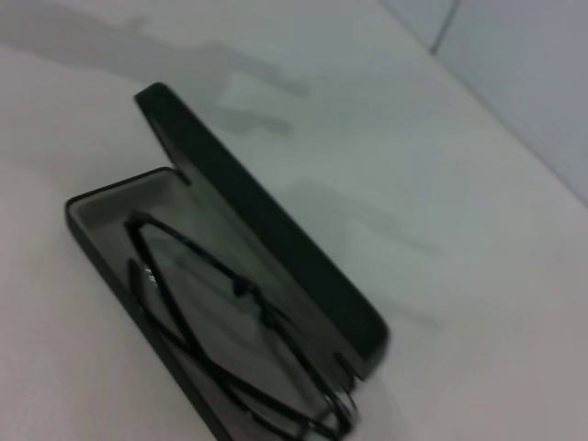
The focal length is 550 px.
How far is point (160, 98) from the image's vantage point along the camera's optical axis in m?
0.249

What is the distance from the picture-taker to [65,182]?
0.296m

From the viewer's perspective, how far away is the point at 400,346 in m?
0.295

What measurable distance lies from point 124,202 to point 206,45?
0.167 metres

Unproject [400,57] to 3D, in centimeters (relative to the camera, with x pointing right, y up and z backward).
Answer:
(8.6, 14.2, -48.1)

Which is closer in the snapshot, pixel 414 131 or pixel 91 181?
pixel 91 181

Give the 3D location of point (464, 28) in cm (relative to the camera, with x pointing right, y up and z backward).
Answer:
(13.3, 15.6, -45.3)

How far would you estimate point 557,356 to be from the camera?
0.325 m

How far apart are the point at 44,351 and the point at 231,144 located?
167 mm

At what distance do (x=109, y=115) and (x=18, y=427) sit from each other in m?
0.187

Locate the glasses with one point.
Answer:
(230, 312)

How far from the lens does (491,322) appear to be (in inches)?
12.83

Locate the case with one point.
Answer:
[257,211]

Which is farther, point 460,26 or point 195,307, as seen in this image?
point 460,26

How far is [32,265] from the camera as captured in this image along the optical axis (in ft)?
0.857

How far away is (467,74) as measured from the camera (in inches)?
18.51

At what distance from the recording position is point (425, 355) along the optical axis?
297 millimetres

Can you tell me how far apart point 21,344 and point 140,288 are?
0.055 m

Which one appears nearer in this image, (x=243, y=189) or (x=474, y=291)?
(x=243, y=189)
